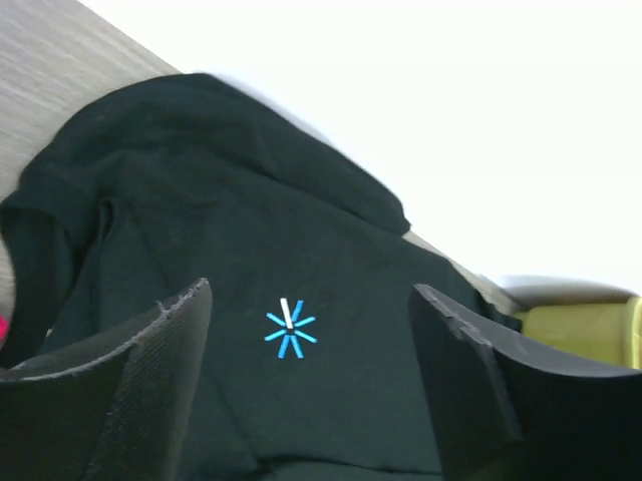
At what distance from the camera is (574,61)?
0.765 ft

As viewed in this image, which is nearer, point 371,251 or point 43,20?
point 43,20

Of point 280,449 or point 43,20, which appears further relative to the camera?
point 280,449

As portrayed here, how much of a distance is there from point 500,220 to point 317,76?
0.877 feet

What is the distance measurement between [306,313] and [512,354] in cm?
28.7

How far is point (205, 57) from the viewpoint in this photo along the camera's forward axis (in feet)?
0.983

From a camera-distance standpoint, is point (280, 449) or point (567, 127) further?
point (280, 449)

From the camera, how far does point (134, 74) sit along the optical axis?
28.1 cm

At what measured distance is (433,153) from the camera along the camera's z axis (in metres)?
0.350

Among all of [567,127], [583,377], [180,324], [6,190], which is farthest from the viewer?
[567,127]

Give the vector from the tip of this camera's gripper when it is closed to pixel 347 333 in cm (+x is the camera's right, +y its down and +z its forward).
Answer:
(2.9, 7.1, 23.9)

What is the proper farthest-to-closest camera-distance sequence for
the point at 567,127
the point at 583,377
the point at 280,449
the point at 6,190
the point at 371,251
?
the point at 371,251
the point at 280,449
the point at 567,127
the point at 6,190
the point at 583,377

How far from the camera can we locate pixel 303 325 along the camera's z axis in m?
0.355

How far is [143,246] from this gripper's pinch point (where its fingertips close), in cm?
16.8

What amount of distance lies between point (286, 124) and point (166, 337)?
0.262 metres

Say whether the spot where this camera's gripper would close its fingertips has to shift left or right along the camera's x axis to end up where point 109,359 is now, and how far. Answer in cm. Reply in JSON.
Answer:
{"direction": "left", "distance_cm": 3.8}

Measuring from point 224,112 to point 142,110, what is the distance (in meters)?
0.059

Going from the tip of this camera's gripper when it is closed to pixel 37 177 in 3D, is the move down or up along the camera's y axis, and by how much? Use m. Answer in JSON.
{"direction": "up", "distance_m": 0.054}

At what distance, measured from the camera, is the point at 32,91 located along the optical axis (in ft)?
0.785

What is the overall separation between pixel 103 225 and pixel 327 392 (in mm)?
240

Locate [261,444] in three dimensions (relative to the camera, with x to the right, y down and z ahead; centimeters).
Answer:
(-4.9, 16.3, 31.6)

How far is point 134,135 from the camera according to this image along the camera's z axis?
26.2cm

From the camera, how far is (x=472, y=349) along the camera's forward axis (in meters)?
0.090

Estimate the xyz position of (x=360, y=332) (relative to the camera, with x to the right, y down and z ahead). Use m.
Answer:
(0.039, 0.091, 0.400)

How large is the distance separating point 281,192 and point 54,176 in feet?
0.537

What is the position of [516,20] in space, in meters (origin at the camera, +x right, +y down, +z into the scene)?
(0.108, -0.124, 0.217)

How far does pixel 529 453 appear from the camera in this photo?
70 millimetres
